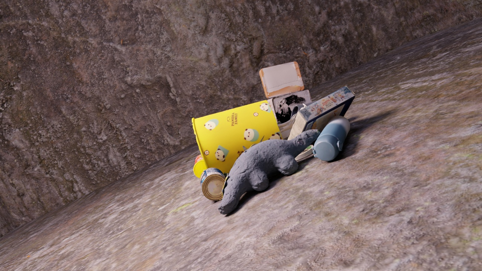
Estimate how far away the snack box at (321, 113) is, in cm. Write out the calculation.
Opposite edges: (290, 130), (354, 96)
True span across the line of sight ≈ 21.7 cm
Apparent span = √((354 - 290)² + (130 - 96)²) = 72 px
Focal length ≈ 350 px
Depth = focal length · true span / apparent span = 350 · 21.7 / 72 = 105.5 cm
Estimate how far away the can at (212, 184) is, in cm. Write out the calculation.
Opposite edges: (213, 167), (213, 200)
True span across the line of sight ≈ 9.3 cm
Apparent span = 200 - 167 = 33 px
Depth = focal length · true span / apparent span = 350 · 9.3 / 33 = 98.6 cm
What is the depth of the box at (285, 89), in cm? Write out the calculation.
Opposite edges: (267, 67), (288, 120)
True span across the line of sight ≈ 24.3 cm
Apparent span = √((288 - 267)² + (120 - 67)²) = 57 px
Depth = focal length · true span / apparent span = 350 · 24.3 / 57 = 149.2 cm
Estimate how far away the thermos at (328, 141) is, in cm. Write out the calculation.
Opposite edges: (345, 117), (319, 159)
True span across the line of sight ≈ 12.8 cm
Apparent span = √((345 - 319)² + (159 - 117)²) = 49 px
Depth = focal length · true span / apparent span = 350 · 12.8 / 49 = 91.4 cm
